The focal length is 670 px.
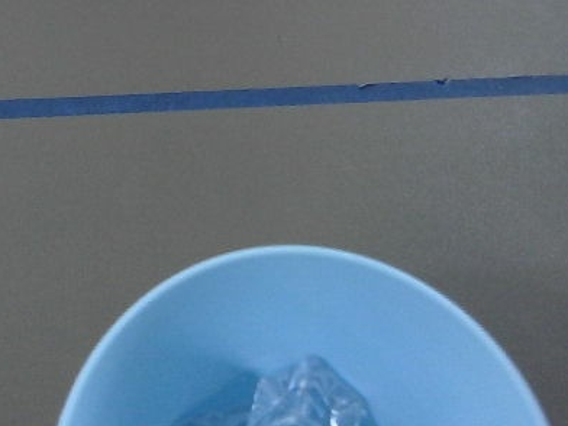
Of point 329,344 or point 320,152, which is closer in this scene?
point 329,344

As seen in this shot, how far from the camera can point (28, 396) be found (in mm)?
192

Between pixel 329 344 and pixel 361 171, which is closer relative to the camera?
pixel 329 344

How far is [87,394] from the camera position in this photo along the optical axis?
150 millimetres

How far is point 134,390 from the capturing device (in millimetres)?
163

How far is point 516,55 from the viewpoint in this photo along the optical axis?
0.28 meters

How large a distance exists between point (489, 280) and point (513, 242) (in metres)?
0.02

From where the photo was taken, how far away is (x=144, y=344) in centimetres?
16.2

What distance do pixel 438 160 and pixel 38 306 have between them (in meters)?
0.15

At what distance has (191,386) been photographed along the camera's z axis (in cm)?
17.7

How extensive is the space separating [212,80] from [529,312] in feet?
0.46

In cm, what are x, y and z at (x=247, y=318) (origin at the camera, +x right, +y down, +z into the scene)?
(-0.9, 2.6, 17.2)

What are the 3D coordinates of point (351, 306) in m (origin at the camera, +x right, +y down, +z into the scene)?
(0.016, 0.022, 0.168)

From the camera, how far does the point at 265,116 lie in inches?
10.02

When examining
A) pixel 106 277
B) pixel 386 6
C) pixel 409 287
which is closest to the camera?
pixel 409 287

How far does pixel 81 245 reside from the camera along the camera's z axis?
0.718 ft

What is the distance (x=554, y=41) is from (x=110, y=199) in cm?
19.4

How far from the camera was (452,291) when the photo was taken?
0.22m

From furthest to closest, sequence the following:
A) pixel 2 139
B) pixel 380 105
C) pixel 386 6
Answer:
pixel 386 6, pixel 380 105, pixel 2 139

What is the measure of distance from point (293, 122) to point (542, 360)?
0.375 ft

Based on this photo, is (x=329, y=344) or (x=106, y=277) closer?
(x=329, y=344)

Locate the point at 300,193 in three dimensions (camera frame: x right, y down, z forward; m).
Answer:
(0.006, -0.007, 0.237)

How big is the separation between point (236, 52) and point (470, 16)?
10.3cm
